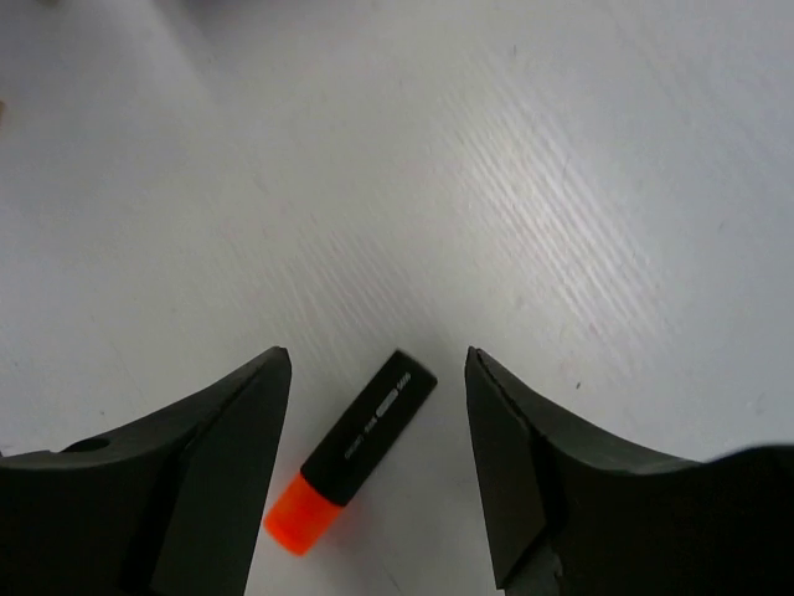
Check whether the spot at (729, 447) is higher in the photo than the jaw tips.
no

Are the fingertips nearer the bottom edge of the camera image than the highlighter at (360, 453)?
no

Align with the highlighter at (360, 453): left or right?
left

